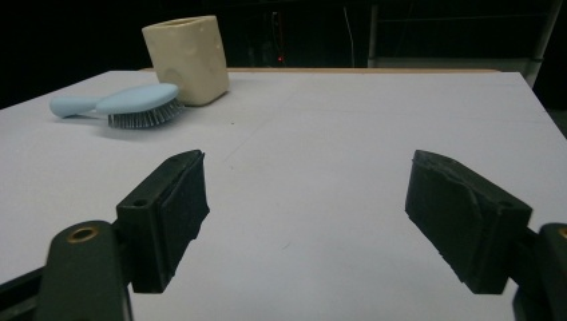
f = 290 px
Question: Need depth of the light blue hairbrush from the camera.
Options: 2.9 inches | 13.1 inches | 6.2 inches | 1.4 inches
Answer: 13.1 inches

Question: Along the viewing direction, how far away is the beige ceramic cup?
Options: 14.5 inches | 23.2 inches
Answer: 14.5 inches

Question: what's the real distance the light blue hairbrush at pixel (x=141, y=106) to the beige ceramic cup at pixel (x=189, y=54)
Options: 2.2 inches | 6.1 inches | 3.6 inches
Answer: 3.6 inches

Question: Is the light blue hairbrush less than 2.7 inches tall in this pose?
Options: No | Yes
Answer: Yes

